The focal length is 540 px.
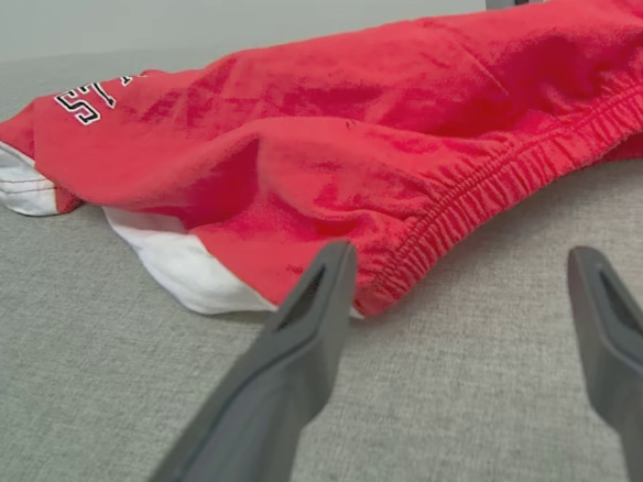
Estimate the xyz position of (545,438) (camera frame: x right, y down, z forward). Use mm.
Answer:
(58, 53, 133)

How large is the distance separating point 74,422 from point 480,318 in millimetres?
131

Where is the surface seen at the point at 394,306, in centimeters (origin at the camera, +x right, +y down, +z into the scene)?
(2.4, 2.2, 18.0)

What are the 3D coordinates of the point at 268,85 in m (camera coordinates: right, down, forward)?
(-0.020, -0.062, 0.225)

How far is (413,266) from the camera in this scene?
16.1 cm

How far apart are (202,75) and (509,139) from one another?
13.9 centimetres

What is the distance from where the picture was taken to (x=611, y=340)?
7.4 centimetres

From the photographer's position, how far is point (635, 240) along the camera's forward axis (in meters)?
0.17

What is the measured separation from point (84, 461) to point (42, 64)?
46.9cm

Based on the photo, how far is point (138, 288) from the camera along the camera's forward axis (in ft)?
0.75

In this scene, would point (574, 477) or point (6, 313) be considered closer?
point (574, 477)

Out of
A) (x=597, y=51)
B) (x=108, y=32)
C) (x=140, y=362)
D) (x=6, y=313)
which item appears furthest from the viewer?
(x=108, y=32)

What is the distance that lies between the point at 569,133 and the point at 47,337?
0.20m

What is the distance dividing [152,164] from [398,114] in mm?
113

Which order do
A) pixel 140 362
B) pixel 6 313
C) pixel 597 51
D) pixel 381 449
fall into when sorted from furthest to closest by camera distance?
pixel 6 313, pixel 140 362, pixel 597 51, pixel 381 449

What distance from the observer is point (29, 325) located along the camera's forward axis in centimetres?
23.4

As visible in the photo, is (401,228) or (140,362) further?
(140,362)

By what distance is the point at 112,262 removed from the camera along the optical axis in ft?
0.81

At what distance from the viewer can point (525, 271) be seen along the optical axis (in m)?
0.17

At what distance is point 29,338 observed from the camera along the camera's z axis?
0.23m

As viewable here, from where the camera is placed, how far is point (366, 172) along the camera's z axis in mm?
166

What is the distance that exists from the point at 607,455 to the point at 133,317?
168 mm
